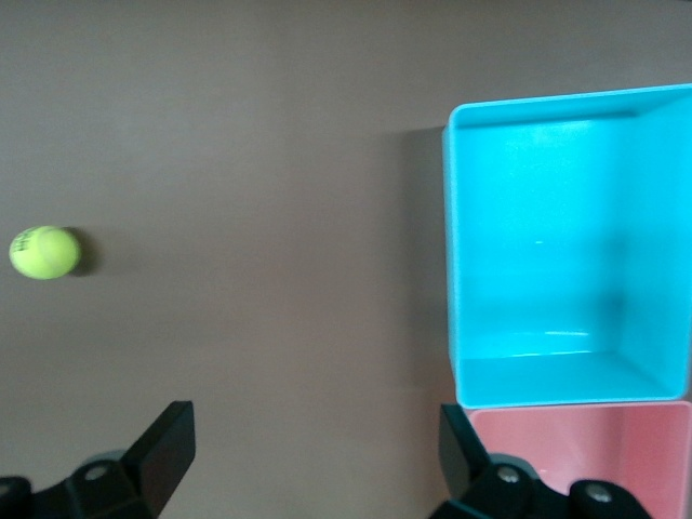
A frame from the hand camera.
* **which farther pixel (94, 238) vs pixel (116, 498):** pixel (94, 238)
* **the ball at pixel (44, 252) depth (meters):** 0.472
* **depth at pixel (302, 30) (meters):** 0.468
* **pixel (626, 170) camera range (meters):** 0.488
